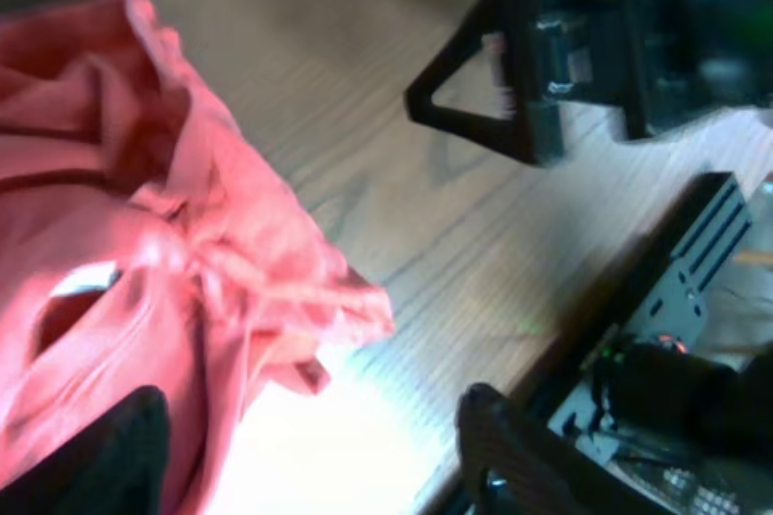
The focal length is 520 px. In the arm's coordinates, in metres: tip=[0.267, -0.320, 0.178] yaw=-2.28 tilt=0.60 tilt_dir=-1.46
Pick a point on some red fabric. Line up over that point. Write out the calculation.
Red fabric: at (66, 161)
Where the gripper would land: (191, 310)
Offset right in the image ≈ -0.041 m
Offset up in the image ≈ 0.051 m
Image right, in the arm's axes = (cos(yaw), sin(yaw)) = (cos(-2.28), sin(-2.28)) = (-0.651, -0.759)
Image up, in the arm's axes = (-sin(yaw), cos(yaw)) = (0.759, -0.651)
Move = offset right × image right + offset up × image up = -0.041 × (-0.651, -0.759) + 0.051 × (0.759, -0.651) = (0.065, -0.002) m
Goal = tip + move = (0.267, -0.320) + (0.065, -0.002) = (0.332, -0.322) m
Length of the move = √(0.065² + (-0.002)²) = 0.065 m
Lined up already (within 0.02 m)? 0.065 ≥ 0.02, so no
